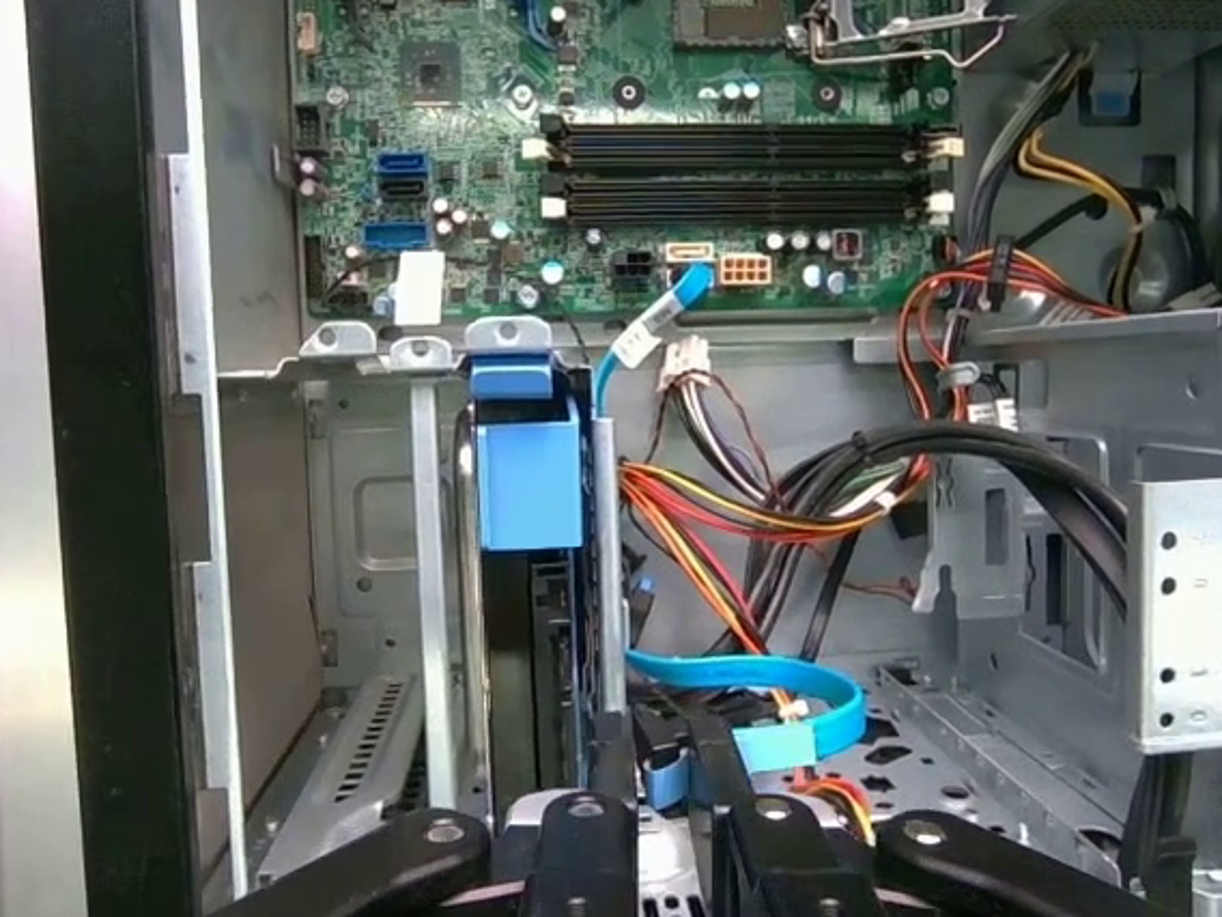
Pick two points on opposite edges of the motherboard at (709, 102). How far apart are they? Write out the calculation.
True span: about 24.1 cm
Endpoints: (295, 106), (951, 100)
Span in the image = sqrt((951 - 295)^2 + (106 - 100)^2) = 656 px
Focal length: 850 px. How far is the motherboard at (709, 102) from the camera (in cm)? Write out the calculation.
Distance from the camera = focal length * true span / span in the image = 850 * 24.1 / 656 = 31.2 cm
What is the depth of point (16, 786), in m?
0.323
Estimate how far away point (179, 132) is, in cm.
15.5
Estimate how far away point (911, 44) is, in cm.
31.2
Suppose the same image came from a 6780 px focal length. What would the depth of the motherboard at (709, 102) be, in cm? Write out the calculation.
Distance from the camera = focal length * true span / span in the image = 6780 * 24.1 / 656 = 249.1 cm
